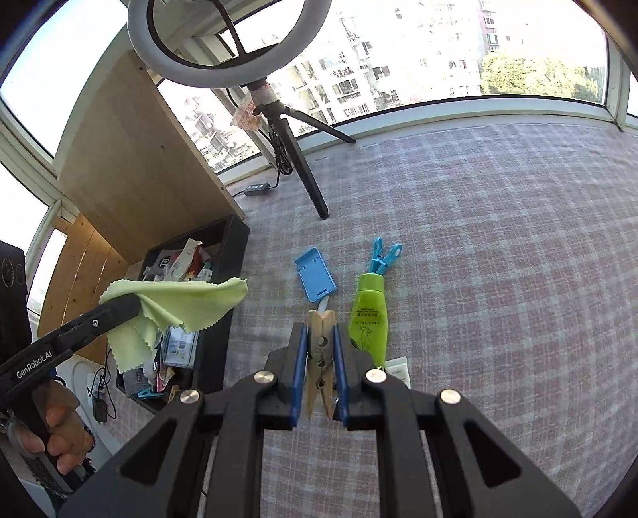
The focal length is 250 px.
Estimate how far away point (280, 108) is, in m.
0.283
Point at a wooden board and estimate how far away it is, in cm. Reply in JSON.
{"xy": [129, 166], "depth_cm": 35.6}
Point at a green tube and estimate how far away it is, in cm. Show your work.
Position in the image: (369, 315)
Edges: (350, 318), (387, 320)
Apparent size = √((387 - 350)² + (320 - 318)²) = 37 px
Actual size ≈ 3.9 cm
Depth = focal length × actual size / apparent size = 250 × 3.9 / 37 = 26.4 cm
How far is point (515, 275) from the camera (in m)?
0.209
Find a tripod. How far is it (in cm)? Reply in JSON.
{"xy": [275, 108], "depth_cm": 28.0}
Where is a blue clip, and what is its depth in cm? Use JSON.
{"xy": [379, 263], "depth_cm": 27.8}
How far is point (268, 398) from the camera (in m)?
0.074
